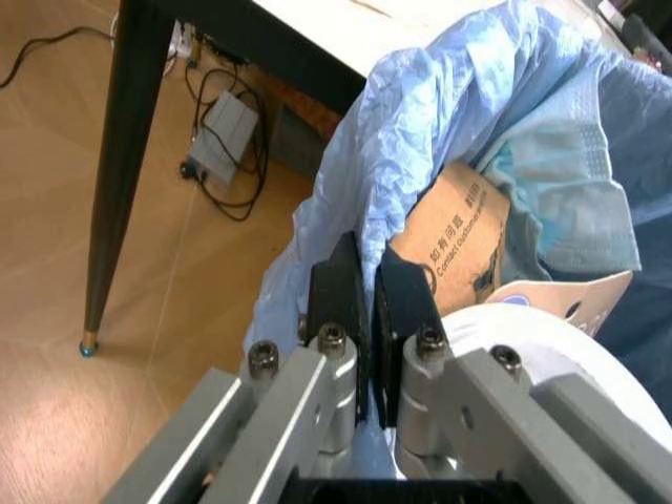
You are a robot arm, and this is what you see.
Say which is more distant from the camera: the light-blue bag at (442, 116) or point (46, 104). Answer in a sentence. Between the light-blue bag at (442, 116) and point (46, 104), the object deeper in the scene is point (46, 104).
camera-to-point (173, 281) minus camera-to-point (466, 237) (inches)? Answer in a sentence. The offset in depth of point (173, 281) relative to point (466, 237) is 28.3 inches.
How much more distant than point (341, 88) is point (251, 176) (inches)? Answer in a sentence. How much farther point (251, 176) is than point (341, 88) from the camera: 32.9 inches.
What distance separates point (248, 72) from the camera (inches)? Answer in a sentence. From the lens, point (248, 72) is about 49.0 inches away.
